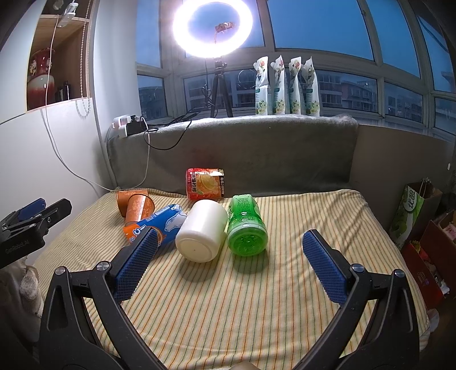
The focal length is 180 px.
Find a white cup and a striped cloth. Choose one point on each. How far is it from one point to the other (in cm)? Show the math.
White cup: pixel (201, 234), depth ≈ 24.4 cm
Striped cloth: pixel (260, 310), depth ≈ 17.4 cm
Gap across the image ≈ 11.6 cm
Depth gap = 24.4 - 17.4 = 7.0 cm
Total distance = √(gap across the image² + depth gap²) = √(11.6² + 7.0²) = 13.5 cm
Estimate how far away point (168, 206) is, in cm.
31.9
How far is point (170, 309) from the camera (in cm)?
18.1
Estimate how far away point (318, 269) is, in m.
0.080
